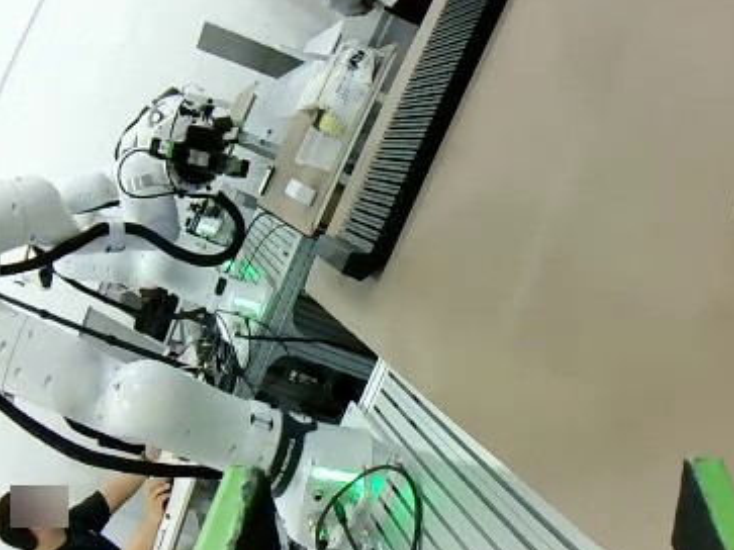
- proximity winner point 367,334 vs point 112,33: point 367,334
- point 383,245 distance from point 557,294 (centimeters): 37.7
- distant one of point 710,219, point 383,245: point 383,245
